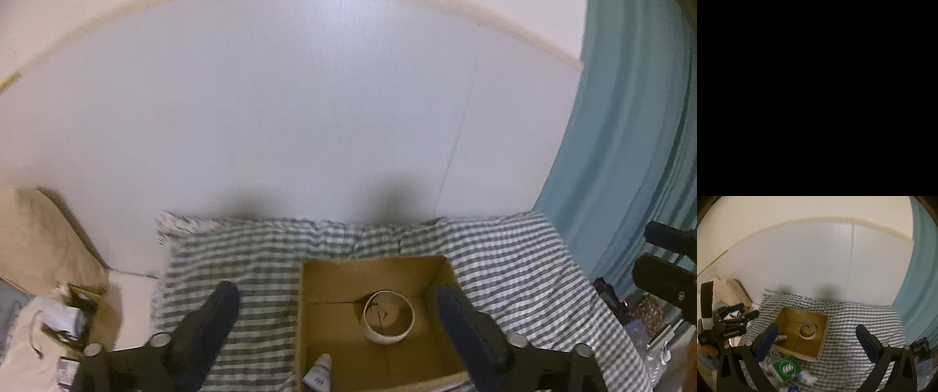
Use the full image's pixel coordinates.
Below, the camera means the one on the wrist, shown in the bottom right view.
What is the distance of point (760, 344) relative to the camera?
0.06 m

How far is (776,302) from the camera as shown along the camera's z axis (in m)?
0.48

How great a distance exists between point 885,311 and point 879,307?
1.72 inches

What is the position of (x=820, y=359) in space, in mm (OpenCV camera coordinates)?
(12, 249, 316)

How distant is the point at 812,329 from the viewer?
0.42 meters

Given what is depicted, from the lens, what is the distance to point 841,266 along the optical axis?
387 mm

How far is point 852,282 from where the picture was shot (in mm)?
422

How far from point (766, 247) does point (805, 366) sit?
1.929 ft

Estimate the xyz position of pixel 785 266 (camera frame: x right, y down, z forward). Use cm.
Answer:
(-16.7, -16.0, 44.8)

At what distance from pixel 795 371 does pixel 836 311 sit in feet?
1.08

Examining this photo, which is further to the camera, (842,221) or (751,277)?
(751,277)

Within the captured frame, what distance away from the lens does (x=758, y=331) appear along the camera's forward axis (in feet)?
1.33

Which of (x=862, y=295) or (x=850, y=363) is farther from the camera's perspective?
(x=862, y=295)

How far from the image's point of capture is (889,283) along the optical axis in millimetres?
366

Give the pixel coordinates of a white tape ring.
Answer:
[807,330]

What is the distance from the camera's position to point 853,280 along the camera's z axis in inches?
16.32

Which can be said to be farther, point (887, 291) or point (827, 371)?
point (887, 291)

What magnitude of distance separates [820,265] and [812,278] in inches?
3.28

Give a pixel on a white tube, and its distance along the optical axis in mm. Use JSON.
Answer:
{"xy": [781, 337], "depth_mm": 360}
